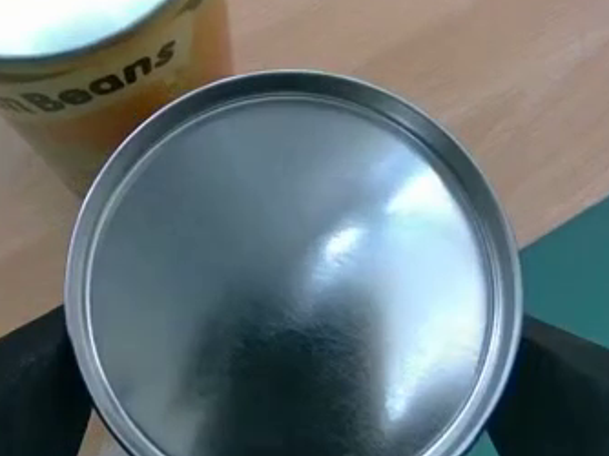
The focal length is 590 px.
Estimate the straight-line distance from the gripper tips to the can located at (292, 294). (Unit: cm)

2.4 cm

